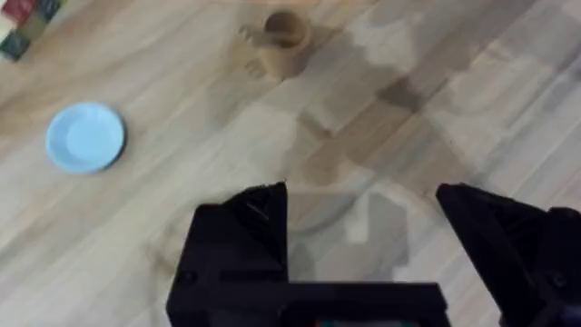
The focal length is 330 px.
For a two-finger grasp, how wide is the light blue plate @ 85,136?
8.4 centimeters.
